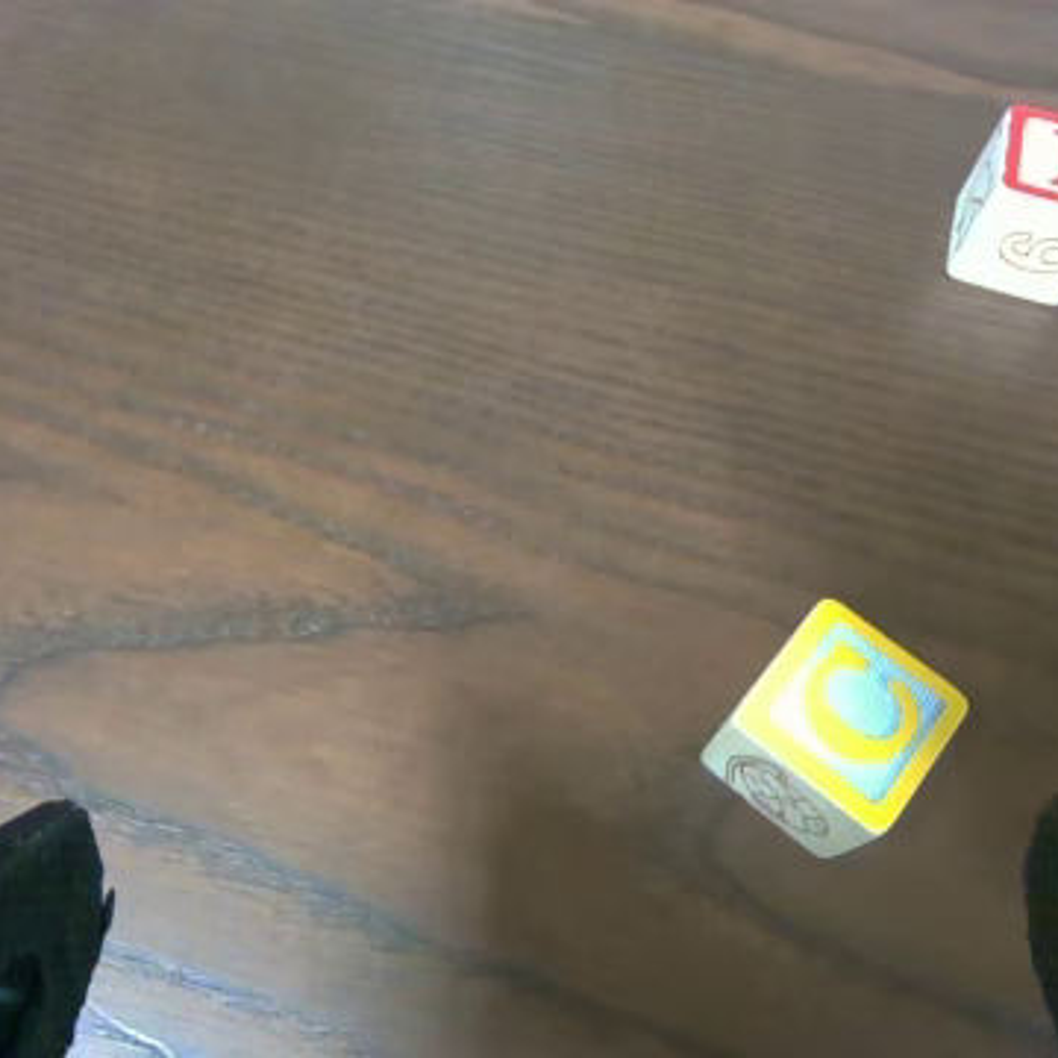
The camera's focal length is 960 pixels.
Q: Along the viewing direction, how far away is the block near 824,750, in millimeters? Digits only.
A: 154
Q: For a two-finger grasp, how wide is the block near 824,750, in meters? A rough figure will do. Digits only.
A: 0.03
